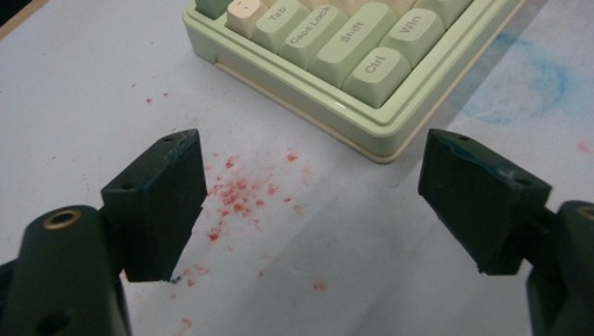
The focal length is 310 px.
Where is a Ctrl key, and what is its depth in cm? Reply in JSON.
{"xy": [383, 70], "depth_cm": 11.4}
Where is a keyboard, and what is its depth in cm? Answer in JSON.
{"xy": [359, 62], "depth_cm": 12.5}
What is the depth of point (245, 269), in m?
0.126
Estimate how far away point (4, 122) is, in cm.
22.7
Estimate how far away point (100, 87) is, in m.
0.213
